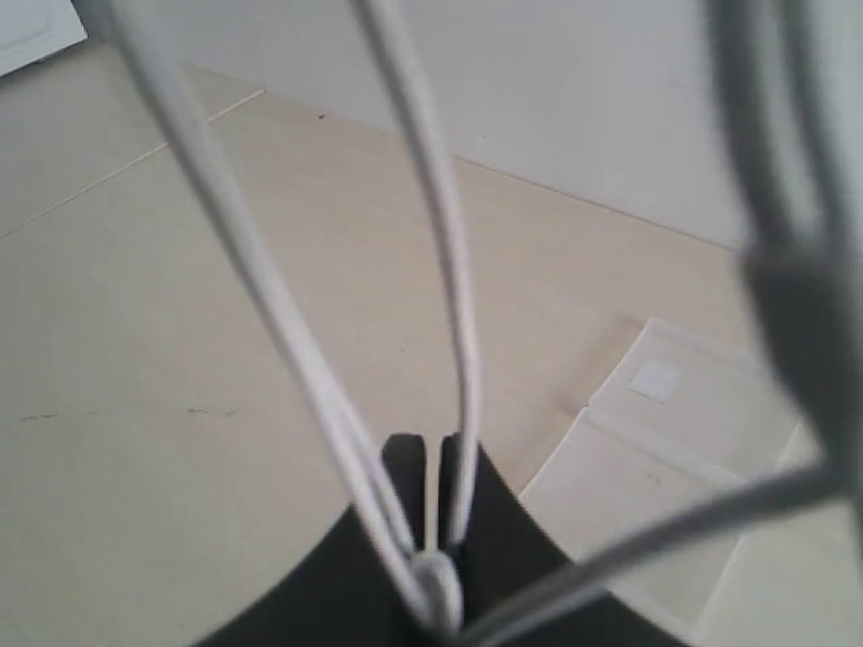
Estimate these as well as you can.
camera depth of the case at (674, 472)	40 cm
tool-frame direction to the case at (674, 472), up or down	down
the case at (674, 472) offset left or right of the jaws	right: 15 cm
